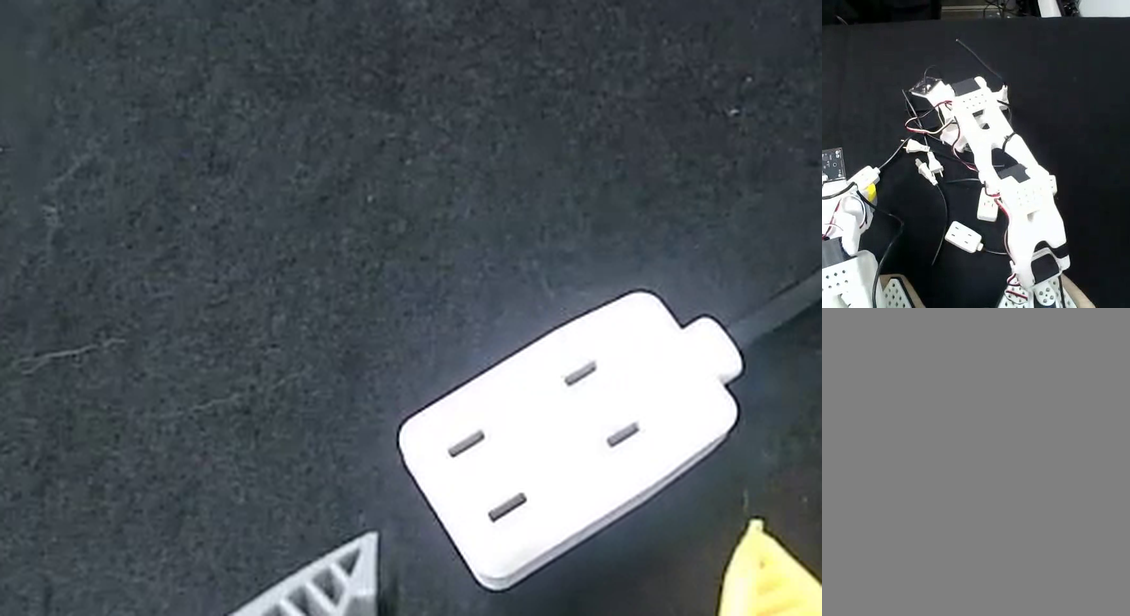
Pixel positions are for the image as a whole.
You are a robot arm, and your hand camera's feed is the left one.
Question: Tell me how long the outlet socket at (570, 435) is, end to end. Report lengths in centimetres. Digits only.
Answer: 5.5

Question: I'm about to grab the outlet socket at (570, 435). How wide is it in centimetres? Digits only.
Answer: 3.0

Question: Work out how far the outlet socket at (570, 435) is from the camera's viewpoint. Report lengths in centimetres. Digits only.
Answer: 15.1

